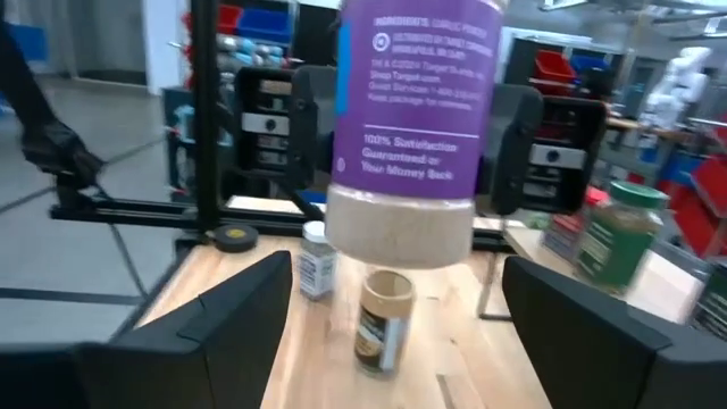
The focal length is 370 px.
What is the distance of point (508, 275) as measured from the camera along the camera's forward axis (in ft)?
0.345

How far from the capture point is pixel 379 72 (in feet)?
0.298

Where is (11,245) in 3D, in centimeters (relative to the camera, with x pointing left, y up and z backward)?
(200.0, -22.4, -206.9)

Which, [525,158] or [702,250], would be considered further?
[702,250]

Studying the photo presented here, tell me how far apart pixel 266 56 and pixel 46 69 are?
13.190ft

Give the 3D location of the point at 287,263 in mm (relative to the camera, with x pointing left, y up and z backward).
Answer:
(21, -16, -102)

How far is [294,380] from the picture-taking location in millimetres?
407

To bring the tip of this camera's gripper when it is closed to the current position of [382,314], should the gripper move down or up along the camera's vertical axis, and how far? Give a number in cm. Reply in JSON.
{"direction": "down", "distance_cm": 9.5}

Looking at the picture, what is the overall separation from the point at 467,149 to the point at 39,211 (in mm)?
3253

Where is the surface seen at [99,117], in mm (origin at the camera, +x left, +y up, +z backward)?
(3386, 1133, -4653)

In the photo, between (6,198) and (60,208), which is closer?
(60,208)

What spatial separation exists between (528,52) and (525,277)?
500.0 centimetres

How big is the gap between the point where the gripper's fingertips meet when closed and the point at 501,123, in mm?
89

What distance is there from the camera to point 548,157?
0.179 metres

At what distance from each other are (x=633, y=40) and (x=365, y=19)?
579.1 cm

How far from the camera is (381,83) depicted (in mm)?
91

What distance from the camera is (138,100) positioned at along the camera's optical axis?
5313 mm

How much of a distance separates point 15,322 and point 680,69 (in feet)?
14.158

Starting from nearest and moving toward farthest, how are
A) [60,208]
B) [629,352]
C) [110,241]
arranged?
[629,352] → [60,208] → [110,241]

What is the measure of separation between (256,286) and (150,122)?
18.164 ft

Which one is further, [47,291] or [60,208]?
[47,291]

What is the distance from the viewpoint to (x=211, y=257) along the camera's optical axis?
0.620 m

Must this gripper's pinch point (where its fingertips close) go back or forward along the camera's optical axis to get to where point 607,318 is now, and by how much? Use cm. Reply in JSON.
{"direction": "back", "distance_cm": 4.1}

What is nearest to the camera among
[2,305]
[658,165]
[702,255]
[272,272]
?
[272,272]

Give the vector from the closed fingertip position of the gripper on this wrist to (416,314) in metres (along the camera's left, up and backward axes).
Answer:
(-0.065, -0.140, -0.433)

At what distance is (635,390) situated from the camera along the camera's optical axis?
0.062m

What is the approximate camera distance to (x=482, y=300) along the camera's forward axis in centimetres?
56.4
